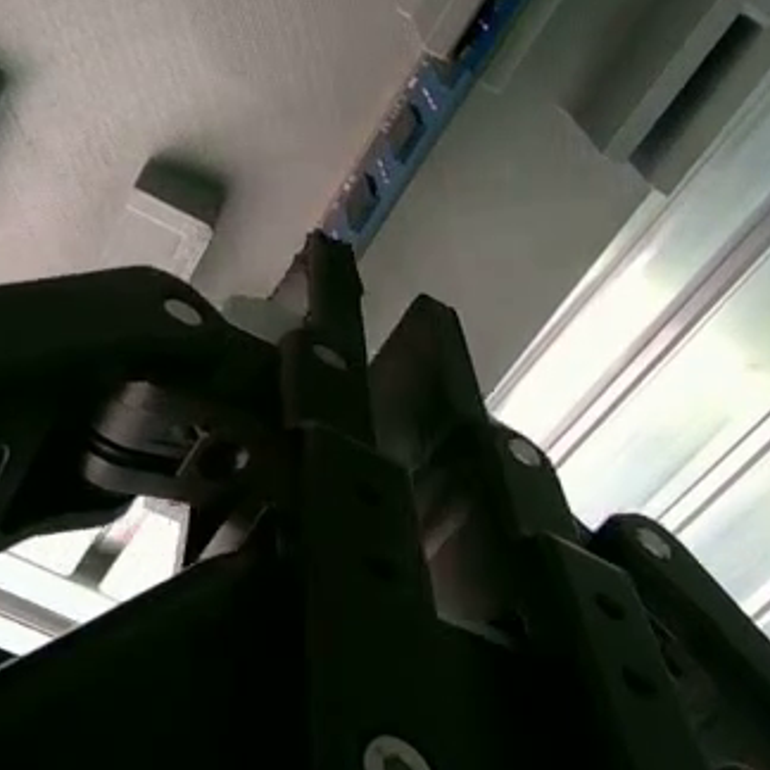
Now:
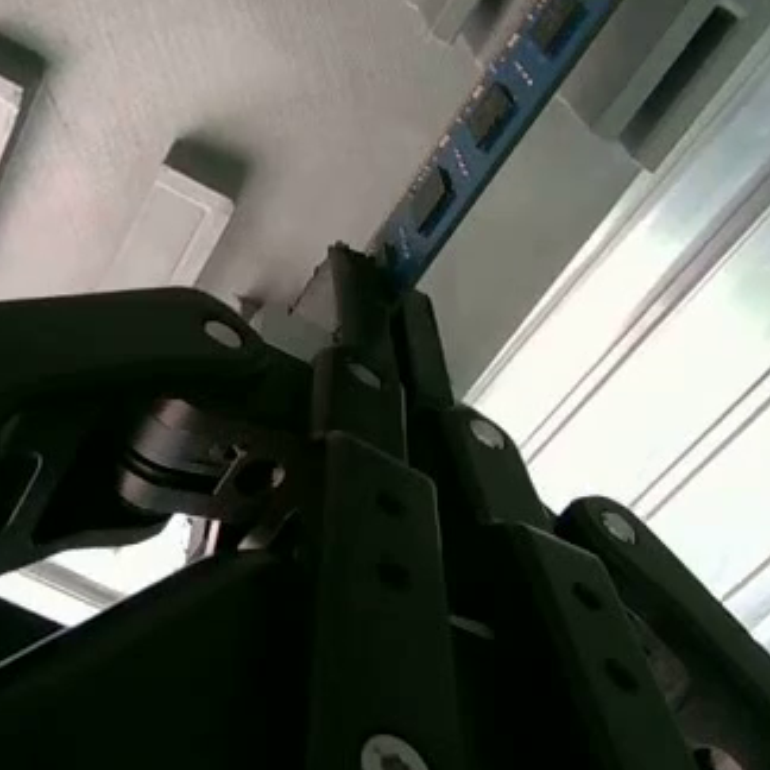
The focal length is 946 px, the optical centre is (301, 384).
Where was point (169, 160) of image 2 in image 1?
[142, 182]
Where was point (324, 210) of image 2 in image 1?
hidden
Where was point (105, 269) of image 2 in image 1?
hidden
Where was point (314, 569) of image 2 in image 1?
on the gripper
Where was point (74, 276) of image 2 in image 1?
hidden
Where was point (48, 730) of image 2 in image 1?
on the gripper
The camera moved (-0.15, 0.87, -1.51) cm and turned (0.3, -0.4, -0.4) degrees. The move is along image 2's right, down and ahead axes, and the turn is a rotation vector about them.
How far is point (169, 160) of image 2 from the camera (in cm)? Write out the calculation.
In image 1: (142, 182)
Lens distortion: small
Without the rotation = (142, 182) rotated by (-0.3, 0.4, 0.4) degrees = (150, 186)
Disparity in y = 186 - 160 = 26 px
Pixels from centre = 186 - 384 = -198 px
Depth = (focal length * move down - pixels from centre * move ahead) / disparity = (946 * 0.87 - (-198) * (-1.51)) / 26 = (823.02 - 298.98) / 26 = 524.04 / 26 = 20.2 cm
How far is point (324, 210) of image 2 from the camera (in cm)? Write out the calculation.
In image 1: hidden, so can't triangulate
Depth by eye ~ 20.8 cm
